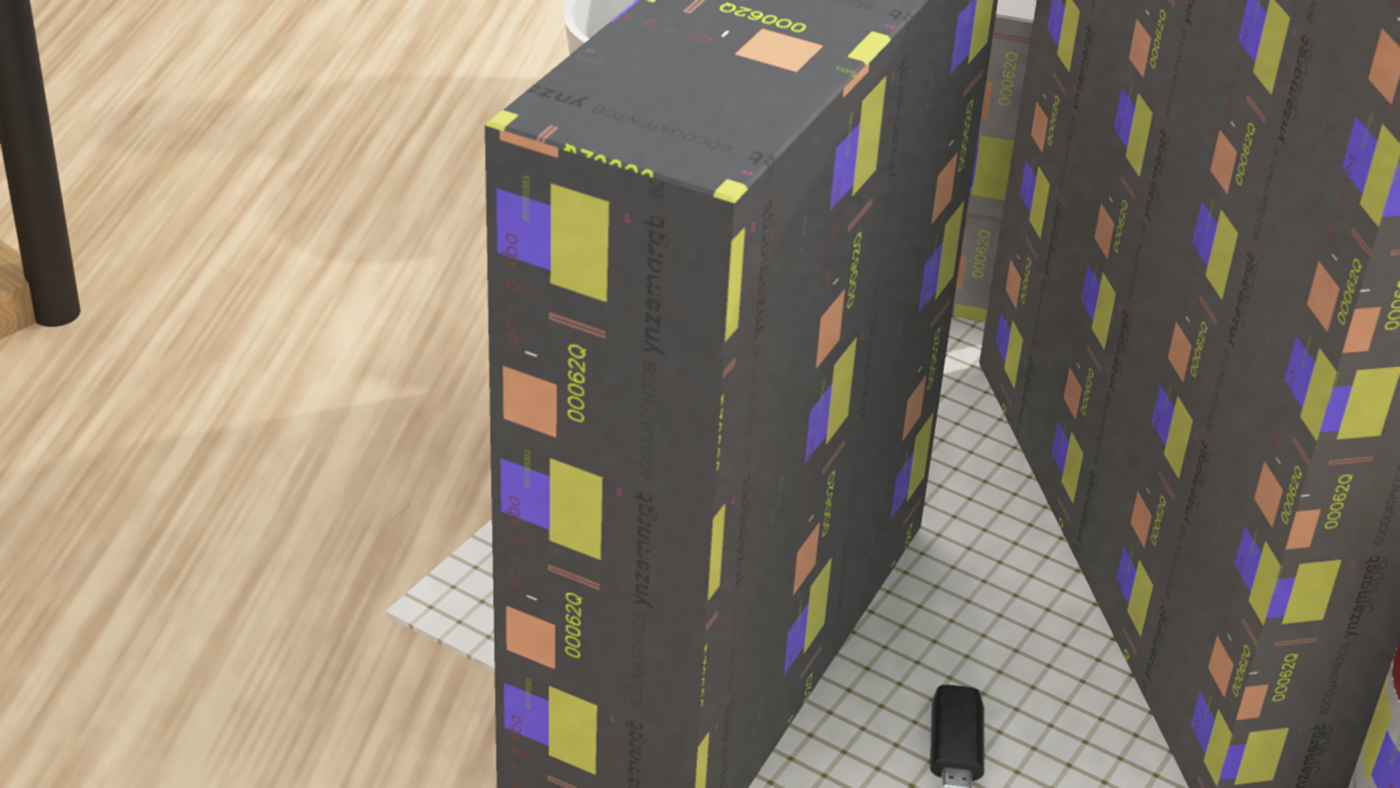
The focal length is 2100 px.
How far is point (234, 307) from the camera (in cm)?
75.4
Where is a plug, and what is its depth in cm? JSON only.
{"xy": [957, 736], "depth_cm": 59.2}
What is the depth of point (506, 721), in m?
0.556
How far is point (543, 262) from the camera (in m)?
0.461
